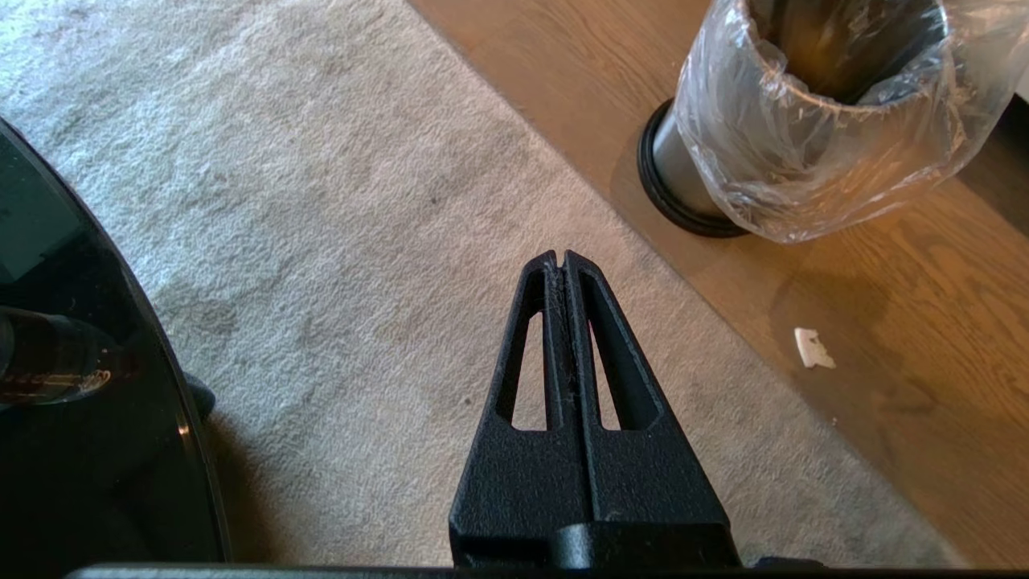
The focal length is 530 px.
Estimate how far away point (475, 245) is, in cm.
73.6
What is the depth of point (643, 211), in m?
0.757
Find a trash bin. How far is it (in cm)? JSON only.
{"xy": [813, 143], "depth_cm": 48.4}
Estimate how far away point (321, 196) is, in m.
0.745
